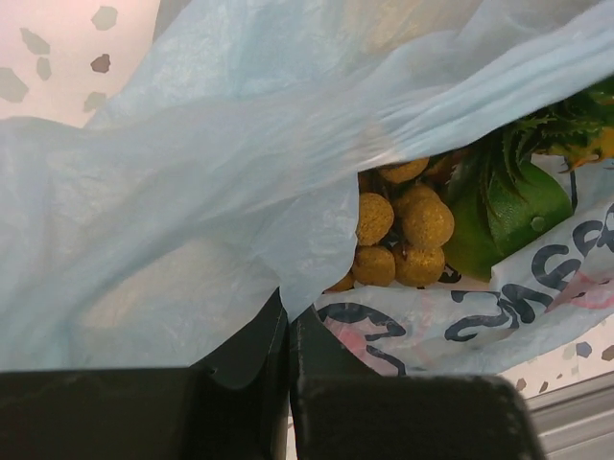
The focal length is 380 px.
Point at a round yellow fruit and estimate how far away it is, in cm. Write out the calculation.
Position in the image: (376, 215)
Opposite edges: (373, 244), (377, 195)
Size in pixels = sqrt((377 - 373)^2 + (244 - 195)^2) = 49 px
Real size: about 2.3 cm
Depth = focal length * real size / size in pixels = 380 * 2.3 / 49 = 17.8 cm
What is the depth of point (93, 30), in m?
0.194
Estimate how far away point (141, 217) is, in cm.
18.8
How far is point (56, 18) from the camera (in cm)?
19.0
